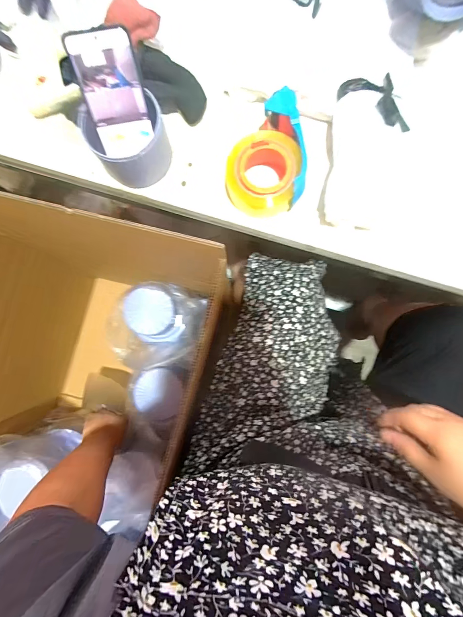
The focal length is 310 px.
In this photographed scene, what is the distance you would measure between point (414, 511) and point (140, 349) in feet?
1.953

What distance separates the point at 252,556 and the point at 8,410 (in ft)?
2.711

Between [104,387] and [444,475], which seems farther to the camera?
[104,387]

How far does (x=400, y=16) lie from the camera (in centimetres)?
43.0

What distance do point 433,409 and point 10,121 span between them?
2.584ft

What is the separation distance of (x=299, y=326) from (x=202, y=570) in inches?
12.14

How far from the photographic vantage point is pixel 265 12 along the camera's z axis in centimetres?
46.8

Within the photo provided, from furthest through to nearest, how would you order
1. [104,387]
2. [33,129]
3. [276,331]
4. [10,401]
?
1. [104,387]
2. [10,401]
3. [33,129]
4. [276,331]

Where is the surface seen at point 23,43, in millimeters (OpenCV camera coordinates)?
(-351, -446, 519)

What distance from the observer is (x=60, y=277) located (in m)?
0.871

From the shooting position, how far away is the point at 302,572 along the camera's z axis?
18.5cm

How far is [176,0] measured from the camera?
0.463 meters

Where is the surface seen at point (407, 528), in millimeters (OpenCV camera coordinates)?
(123, 153, 214)

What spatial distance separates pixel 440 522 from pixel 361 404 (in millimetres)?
256

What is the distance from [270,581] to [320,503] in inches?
2.59

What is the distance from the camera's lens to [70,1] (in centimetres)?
46.3

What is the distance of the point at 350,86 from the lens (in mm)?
432

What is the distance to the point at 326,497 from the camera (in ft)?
0.746

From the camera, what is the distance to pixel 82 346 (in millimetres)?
1143

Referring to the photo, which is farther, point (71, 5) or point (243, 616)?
point (71, 5)

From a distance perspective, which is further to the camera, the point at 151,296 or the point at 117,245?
the point at 117,245

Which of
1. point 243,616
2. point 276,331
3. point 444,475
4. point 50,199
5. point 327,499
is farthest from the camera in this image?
point 50,199

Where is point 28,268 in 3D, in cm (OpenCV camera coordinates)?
(-49.4, -9.6, 74.9)
